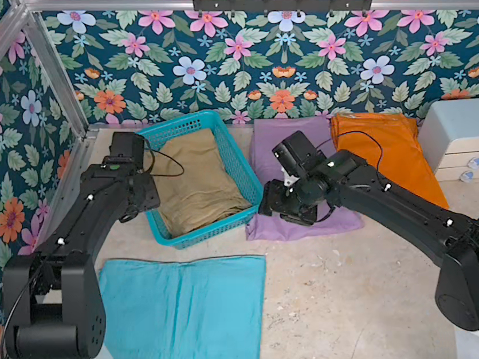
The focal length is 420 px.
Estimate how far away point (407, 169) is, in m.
1.10
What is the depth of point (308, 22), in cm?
101.7
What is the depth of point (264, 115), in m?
1.24
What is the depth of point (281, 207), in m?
0.79
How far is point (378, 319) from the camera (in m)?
0.88
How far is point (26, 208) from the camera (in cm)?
100.9
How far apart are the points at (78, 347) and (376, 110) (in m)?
1.01
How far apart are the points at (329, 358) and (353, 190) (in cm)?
40.7
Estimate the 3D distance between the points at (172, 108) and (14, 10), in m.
0.44
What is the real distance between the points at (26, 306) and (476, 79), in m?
1.16
